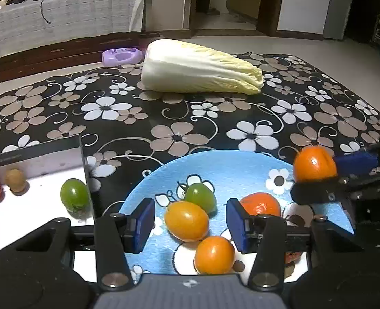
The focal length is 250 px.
Question: Am I right that the green tomato at (200,197) is closer to the camera than the flowered black tablecloth at (109,121), or not? Reply YES or NO.
Answer: YES

Question: Compare the napa cabbage at (199,67) with the orange tomato at (214,255): which one is closer to the camera?
Answer: the orange tomato

Question: For the log: distance between the green tomato at (200,197) and the red-orange fruit at (260,204)?
Answer: about 5.2 centimeters

Question: Measure how far the orange tomato at (214,255) and the blue plate at (153,179) are from each other.
Answer: about 8.8 centimeters

Question: How far is the yellow-orange tomato at (186,221) from me, looking through this camera?
Answer: about 19.7 centimeters

Question: What is the depth value of the red-orange fruit at (260,204)?
Answer: about 20.0 centimeters

